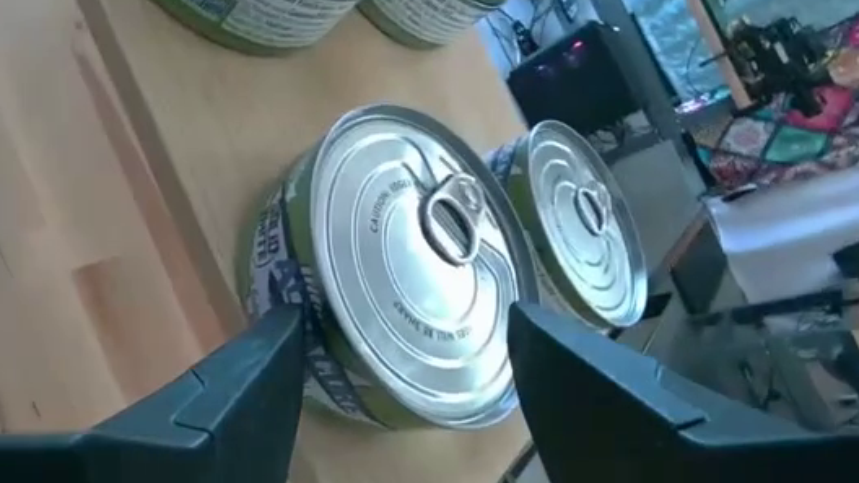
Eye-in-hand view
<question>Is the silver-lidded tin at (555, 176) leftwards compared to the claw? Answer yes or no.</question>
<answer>no</answer>
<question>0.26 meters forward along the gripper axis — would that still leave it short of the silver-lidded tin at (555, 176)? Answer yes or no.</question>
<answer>no</answer>
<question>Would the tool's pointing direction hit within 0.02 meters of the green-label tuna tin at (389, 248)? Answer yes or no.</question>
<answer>yes</answer>
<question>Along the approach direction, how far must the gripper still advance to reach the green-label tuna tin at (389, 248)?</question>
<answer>2.3 centimeters</answer>
